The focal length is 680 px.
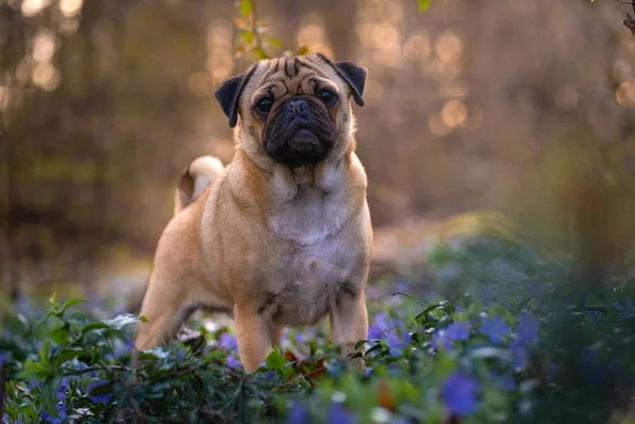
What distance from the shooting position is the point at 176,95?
16.6 m

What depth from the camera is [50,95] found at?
10505 mm

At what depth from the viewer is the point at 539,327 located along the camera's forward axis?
2.41 m

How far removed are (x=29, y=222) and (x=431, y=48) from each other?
10748 millimetres

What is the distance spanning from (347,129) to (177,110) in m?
13.0

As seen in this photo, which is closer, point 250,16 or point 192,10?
point 250,16

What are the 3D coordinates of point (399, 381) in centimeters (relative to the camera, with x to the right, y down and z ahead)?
(23, 48, 193)

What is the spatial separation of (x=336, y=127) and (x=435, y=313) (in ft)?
5.02

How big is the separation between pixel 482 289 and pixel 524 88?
11017mm

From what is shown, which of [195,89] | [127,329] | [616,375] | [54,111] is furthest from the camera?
[195,89]

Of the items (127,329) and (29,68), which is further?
(29,68)

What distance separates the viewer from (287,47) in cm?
1646

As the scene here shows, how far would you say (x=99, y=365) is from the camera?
9.04 feet

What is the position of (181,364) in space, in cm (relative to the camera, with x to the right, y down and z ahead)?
(-54, 61, 270)

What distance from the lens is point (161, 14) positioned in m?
17.8

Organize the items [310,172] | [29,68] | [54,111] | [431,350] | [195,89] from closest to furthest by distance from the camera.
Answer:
[431,350], [310,172], [29,68], [54,111], [195,89]

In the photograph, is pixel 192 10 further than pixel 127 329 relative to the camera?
Yes

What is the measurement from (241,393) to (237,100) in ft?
7.80

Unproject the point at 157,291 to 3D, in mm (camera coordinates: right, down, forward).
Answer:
(-1140, 562, 4825)

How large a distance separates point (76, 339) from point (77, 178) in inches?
382

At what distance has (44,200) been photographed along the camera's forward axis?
1153 cm

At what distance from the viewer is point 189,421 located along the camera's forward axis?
97.0 inches

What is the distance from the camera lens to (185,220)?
16.5 ft
